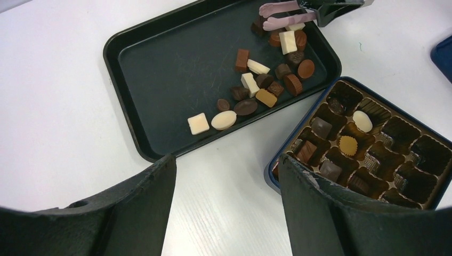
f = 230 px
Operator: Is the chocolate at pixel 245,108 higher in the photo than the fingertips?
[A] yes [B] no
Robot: [A] yes
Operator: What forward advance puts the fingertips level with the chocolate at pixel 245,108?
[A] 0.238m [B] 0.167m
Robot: [B] 0.167m
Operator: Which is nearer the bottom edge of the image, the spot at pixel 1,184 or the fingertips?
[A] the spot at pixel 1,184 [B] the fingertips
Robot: [A] the spot at pixel 1,184
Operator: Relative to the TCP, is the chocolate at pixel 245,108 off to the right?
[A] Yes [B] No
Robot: [A] Yes
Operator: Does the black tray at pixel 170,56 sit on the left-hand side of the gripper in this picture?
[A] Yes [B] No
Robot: [A] Yes
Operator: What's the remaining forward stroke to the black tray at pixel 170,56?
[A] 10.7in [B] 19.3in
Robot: [A] 10.7in
